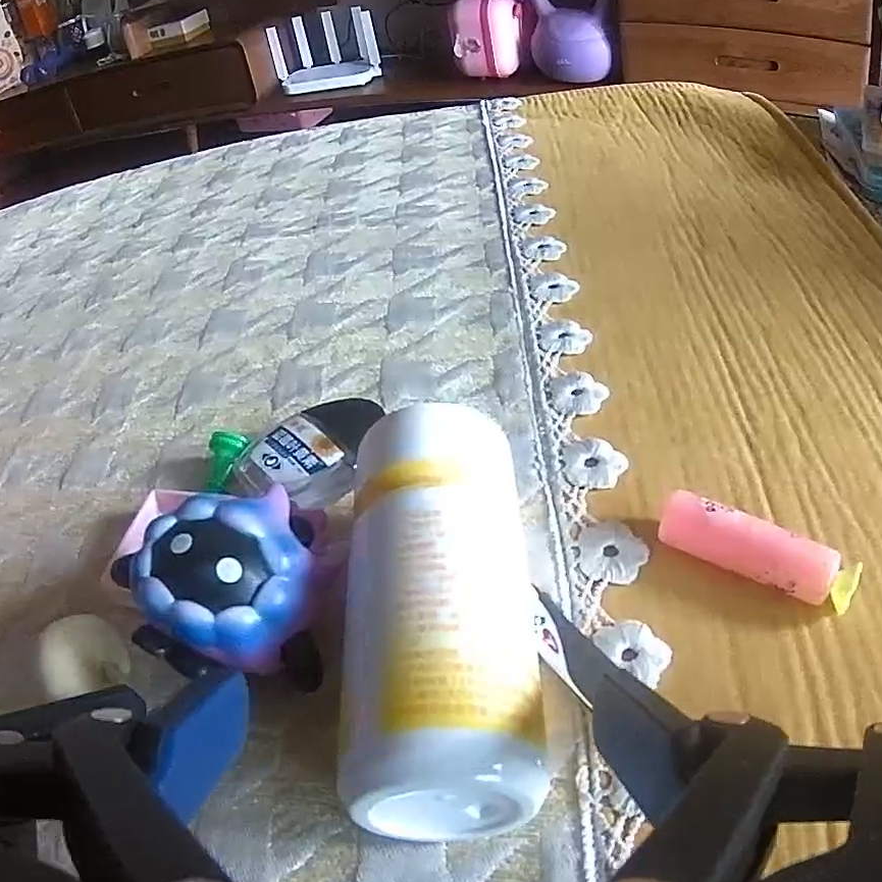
Operator: Does the white-and-yellow bottle stay within the width that fits between gripper fingers opened to 20 millimetres?
Robot: No
Operator: Left or right: which way does the long wooden sideboard at (643, 29) travel to reach the white-and-yellow bottle in this shot?
Robot: Left
Operator: The white-and-yellow bottle is the target. Does the purple kettlebell need to go farther from the camera or closer to it to reach it? Answer with one word.
Robot: Closer
Operator: If the robot picked up the long wooden sideboard at (643, 29) and carried it over to the white-and-yellow bottle, would it move up or down in the image?
Robot: Down
Operator: In the wrist camera's frame, what's the left/right, up/down and forward/back translation from the long wooden sideboard at (643, 29) to the purple kettlebell at (569, 23)? [millimetres]
Robot: 135 millimetres to the left, then 36 millimetres up, then 57 millimetres forward
